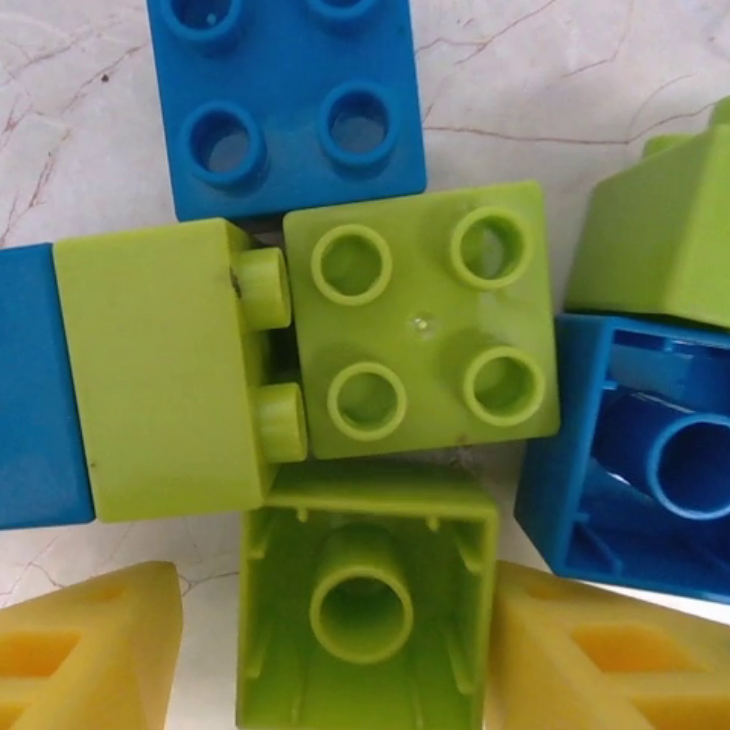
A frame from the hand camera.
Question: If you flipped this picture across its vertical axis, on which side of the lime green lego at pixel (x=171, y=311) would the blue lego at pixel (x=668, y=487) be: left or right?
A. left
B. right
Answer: A

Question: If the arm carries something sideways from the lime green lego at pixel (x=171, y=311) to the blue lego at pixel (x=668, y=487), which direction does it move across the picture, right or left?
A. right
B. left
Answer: A

